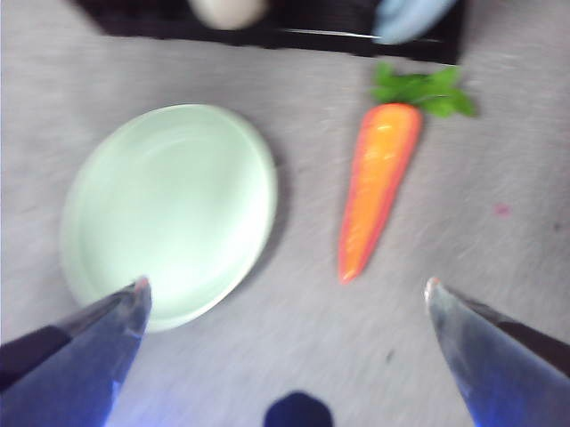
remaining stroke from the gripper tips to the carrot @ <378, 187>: 0.17 m.
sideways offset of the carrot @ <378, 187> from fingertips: Right: 0.07 m.
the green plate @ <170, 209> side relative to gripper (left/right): Left.
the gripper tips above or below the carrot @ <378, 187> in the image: Below.
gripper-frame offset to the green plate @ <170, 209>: Left: 0.11 m / down: 0.06 m / forward: 0.23 m.
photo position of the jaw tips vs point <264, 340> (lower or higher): Higher.
